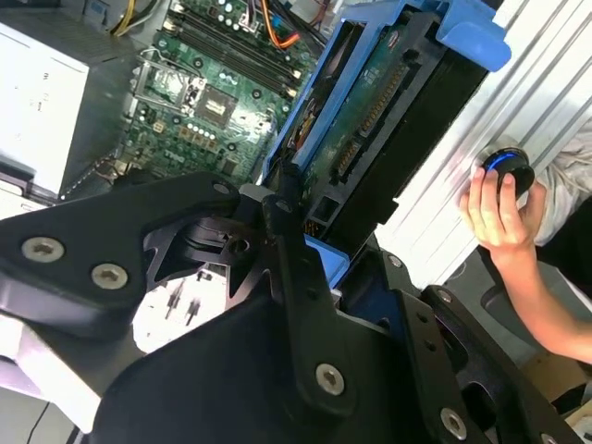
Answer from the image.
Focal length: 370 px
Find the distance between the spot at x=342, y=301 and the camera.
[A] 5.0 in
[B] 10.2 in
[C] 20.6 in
A
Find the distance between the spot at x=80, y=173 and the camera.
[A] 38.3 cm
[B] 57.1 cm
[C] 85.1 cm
A
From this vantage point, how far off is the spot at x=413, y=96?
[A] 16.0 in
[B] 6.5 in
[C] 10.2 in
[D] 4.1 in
D
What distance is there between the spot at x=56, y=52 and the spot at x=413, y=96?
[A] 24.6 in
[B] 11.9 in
B
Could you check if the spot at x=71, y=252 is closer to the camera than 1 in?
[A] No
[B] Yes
A
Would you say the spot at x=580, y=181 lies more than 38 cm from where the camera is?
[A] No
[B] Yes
B
